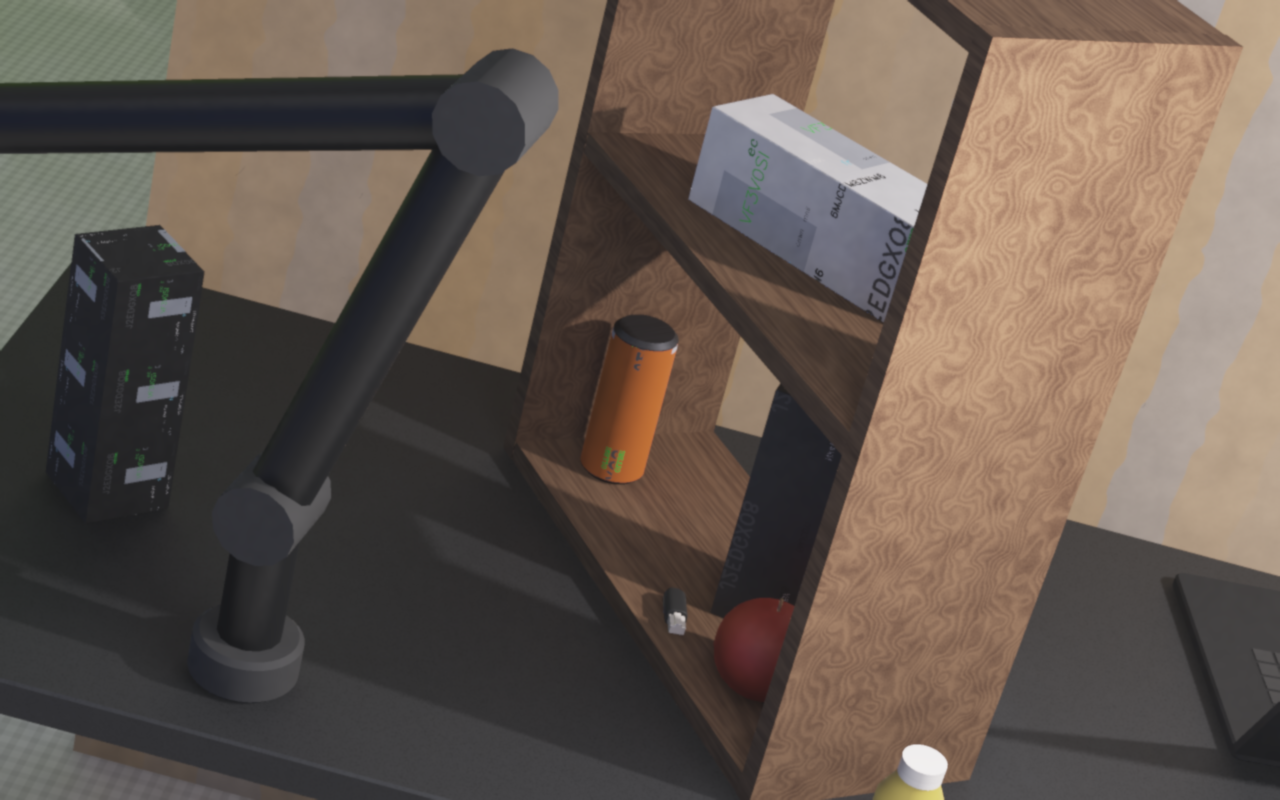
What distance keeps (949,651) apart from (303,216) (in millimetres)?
956

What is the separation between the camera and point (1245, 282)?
2286mm

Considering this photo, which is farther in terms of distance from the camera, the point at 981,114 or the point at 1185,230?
the point at 1185,230

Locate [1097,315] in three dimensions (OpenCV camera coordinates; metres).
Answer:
(0.293, -0.054, 1.564)

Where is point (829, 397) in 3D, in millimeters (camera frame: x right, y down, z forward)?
(123, -2, 1587)

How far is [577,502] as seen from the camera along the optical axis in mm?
1942

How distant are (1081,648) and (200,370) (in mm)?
755

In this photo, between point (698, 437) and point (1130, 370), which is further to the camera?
point (1130, 370)

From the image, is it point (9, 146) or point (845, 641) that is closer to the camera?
point (9, 146)

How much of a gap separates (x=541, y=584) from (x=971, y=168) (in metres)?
0.57

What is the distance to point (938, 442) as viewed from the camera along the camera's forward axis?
5.139 ft

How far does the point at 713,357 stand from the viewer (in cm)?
204.2

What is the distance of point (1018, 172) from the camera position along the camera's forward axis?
1.47 m

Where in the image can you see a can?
(629, 399)

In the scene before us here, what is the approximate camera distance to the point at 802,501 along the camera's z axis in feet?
5.85

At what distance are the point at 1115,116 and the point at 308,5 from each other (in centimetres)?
102.3

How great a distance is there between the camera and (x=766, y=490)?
1.79m

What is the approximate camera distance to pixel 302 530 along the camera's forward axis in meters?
1.60
